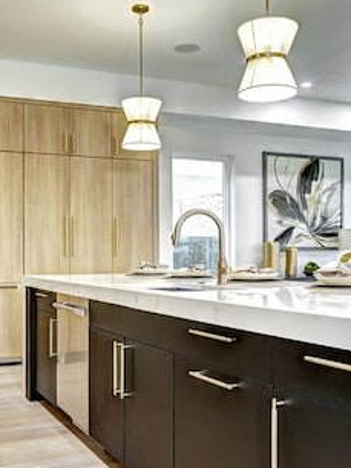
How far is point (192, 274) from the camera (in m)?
3.277
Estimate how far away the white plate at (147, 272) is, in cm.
373.9
